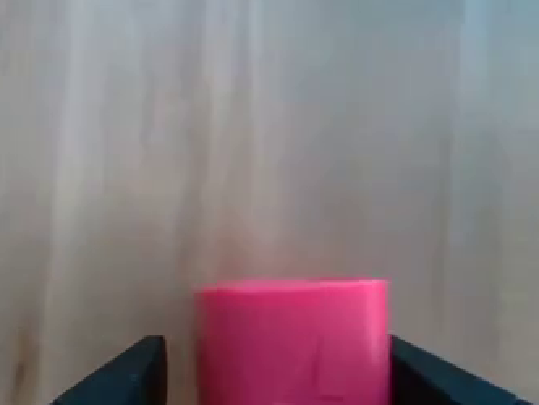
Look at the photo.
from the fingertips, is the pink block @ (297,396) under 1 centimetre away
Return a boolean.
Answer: false
